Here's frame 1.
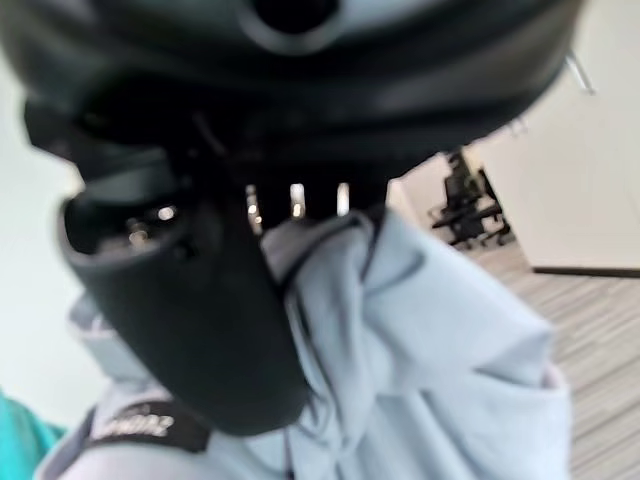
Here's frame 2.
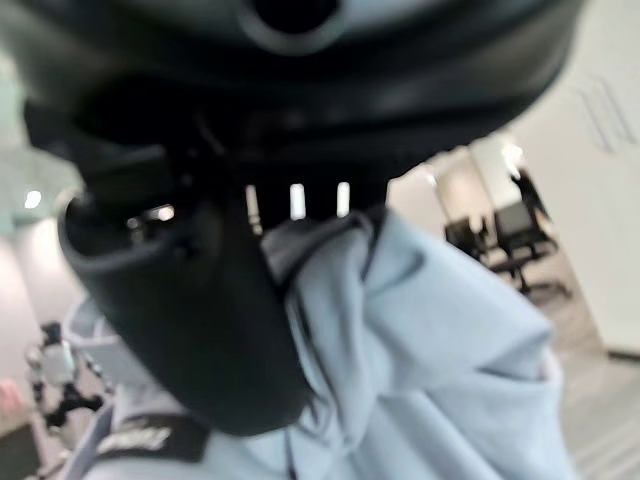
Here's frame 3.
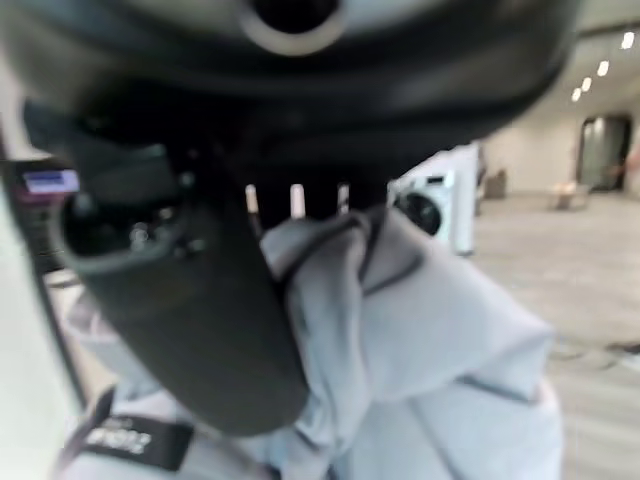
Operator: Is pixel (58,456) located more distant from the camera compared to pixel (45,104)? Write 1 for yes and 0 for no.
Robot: 1
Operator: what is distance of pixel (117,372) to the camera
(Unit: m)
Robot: 0.111m
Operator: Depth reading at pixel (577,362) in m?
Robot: 0.964m
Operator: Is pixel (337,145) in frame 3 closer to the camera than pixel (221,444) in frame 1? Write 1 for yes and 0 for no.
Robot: 1
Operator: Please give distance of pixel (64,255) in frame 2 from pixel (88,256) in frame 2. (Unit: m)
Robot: 0.008m
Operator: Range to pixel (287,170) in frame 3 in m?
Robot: 0.073m
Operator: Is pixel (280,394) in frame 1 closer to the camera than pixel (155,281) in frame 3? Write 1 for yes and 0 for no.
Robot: 0
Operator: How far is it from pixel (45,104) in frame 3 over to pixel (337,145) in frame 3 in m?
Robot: 0.054m
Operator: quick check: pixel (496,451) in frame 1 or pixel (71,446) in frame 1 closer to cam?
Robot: pixel (496,451) in frame 1
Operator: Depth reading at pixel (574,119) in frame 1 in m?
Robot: 1.342m
